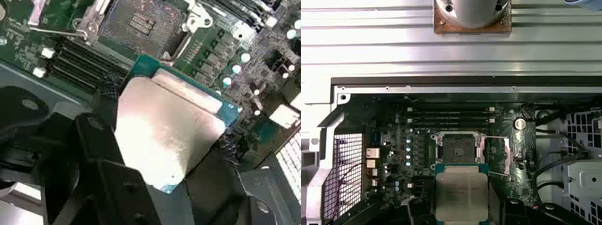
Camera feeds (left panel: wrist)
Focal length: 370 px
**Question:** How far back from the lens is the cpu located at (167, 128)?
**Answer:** Estimated at 14.6 cm.

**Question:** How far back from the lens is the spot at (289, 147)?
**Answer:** Estimated at 33.5 cm.

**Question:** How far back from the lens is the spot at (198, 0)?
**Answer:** Estimated at 31.3 cm.

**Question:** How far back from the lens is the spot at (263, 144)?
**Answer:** Estimated at 36.8 cm.

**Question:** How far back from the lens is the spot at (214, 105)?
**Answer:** Estimated at 14.4 cm.

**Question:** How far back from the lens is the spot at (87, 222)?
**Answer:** Estimated at 8.5 cm.

